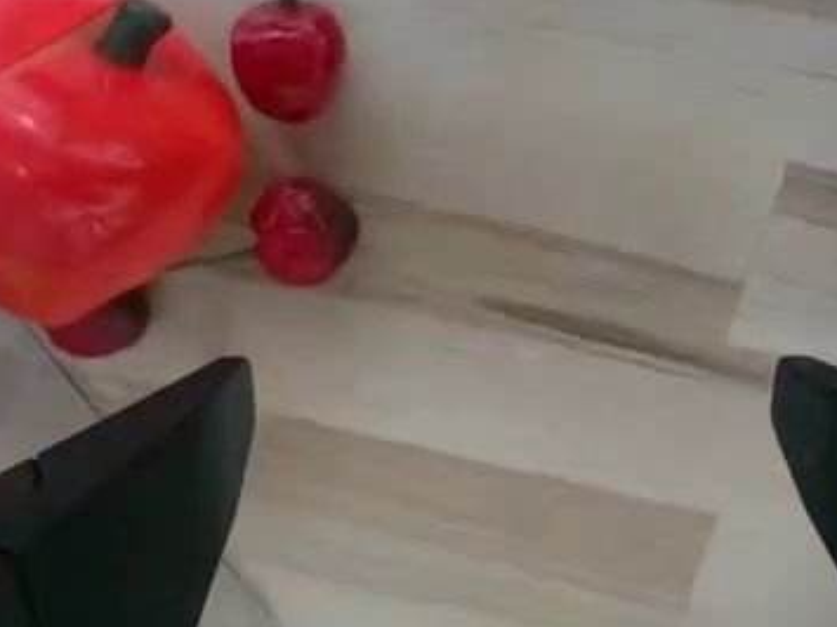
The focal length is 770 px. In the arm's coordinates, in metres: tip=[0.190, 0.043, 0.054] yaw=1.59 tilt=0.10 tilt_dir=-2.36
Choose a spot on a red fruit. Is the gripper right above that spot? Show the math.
Red fruit: at (307, 225)
Going straight down, the gripper lands at: (530, 254)
Offset right in the picture ≈ -0.045 m
Offset up in the picture ≈ 0.011 m
Picture right, in the arm's axes = (cos(yaw), sin(yaw)) = (cos(1.59), sin(1.59)) = (-0.019, 1.000)
Picture up, in the arm's axes = (-sin(yaw), cos(yaw)) = (-1.000, -0.019)
Move = offset right × picture right + offset up × picture up = -0.045 × (-0.019, 1.000) + 0.011 × (-1.000, -0.019) = (-0.010, -0.045) m
Goal = tip + move = (0.190, 0.043) + (-0.010, -0.045) = (0.180, -0.002) m
Length of the move = √((-0.010)² + (-0.045)²) = 0.046 m
Lined up (within 0.02 m)? 0.046 ≥ 0.02, so no
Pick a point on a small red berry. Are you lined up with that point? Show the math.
Small red berry: at (107, 331)
Going straight down, the gripper lands at: (530, 254)
Offset right in the picture ≈ -0.091 m
Offset up in the picture ≈ -0.014 m
Picture right, in the arm's axes = (cos(yaw), sin(yaw)) = (cos(1.59), sin(1.59)) = (-0.019, 1.000)
Picture up, in the arm's axes = (-sin(yaw), cos(yaw)) = (-1.000, -0.019)
Move = offset right × picture right + offset up × picture up = -0.091 × (-0.019, 1.000) + (-0.014) × (-1.000, -0.019) = (0.016, -0.091) m
Goal = tip + move = (0.190, 0.043) + (0.016, -0.091) = (0.206, -0.048) m
Length of the move = √(0.016² + (-0.091)²) = 0.092 m
Lined up (within 0.02 m)? 0.092 ≥ 0.02, so no
